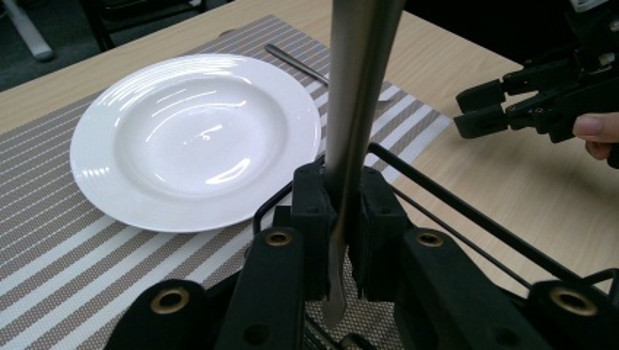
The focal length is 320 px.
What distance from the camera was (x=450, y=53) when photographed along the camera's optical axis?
43.7cm

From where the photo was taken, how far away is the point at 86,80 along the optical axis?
357 millimetres

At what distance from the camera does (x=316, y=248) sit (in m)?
0.076

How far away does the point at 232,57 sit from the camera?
340 millimetres

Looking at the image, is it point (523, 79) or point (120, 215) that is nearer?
point (120, 215)

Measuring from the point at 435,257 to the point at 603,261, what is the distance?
1.012ft

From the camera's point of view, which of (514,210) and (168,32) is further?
(168,32)

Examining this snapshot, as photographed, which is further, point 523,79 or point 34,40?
point 34,40

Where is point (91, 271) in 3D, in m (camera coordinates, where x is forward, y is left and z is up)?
(0.234, 0.162, -0.072)

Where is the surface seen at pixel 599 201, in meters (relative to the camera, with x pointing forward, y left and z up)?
(0.304, -0.280, -0.026)

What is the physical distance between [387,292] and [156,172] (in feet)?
0.829

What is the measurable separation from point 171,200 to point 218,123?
10.2 centimetres

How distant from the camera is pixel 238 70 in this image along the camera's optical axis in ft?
1.097

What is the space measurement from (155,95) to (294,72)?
161 millimetres

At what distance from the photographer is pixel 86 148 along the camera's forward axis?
10.19 inches

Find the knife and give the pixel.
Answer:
(354, 110)

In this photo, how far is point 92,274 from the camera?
0.232 m

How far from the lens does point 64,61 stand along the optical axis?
133.3cm
